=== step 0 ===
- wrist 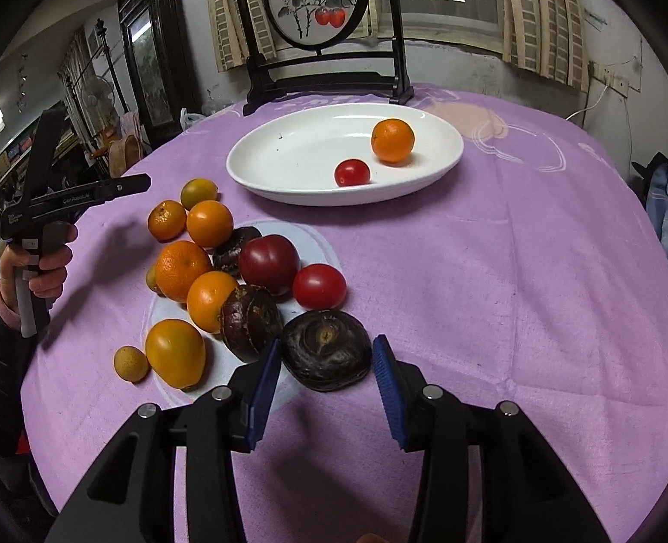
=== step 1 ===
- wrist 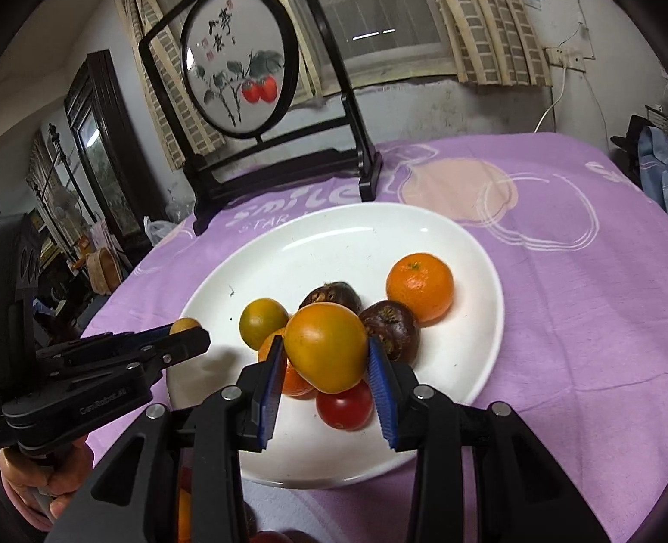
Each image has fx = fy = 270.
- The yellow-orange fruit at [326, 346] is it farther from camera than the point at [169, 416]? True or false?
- True.
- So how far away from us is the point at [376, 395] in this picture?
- 9.2 cm.
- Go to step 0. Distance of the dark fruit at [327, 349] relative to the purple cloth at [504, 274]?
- 12.9 cm.
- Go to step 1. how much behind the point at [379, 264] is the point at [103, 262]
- 105.1 cm.
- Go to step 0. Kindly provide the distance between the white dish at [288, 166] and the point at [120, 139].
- 202.9 cm.
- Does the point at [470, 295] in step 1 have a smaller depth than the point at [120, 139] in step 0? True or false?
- True.
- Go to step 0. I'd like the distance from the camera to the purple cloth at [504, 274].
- 15.5 cm.
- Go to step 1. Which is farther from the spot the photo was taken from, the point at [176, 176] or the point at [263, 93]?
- The point at [176, 176].
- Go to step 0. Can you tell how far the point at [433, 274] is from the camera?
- 16.6 cm.
